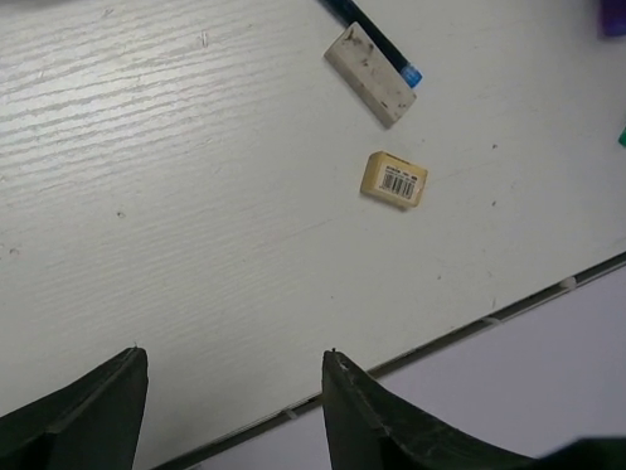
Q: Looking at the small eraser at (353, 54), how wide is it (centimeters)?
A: 2.3 cm or so.
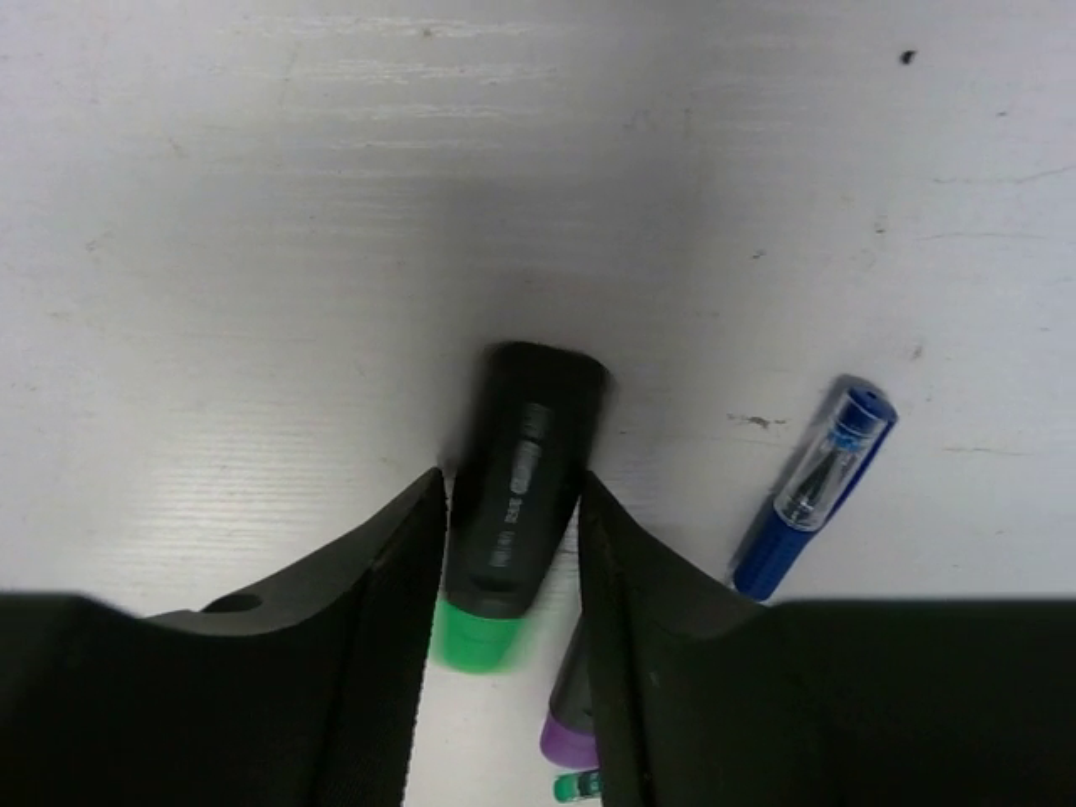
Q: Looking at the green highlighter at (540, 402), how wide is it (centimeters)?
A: 2.6 cm or so.
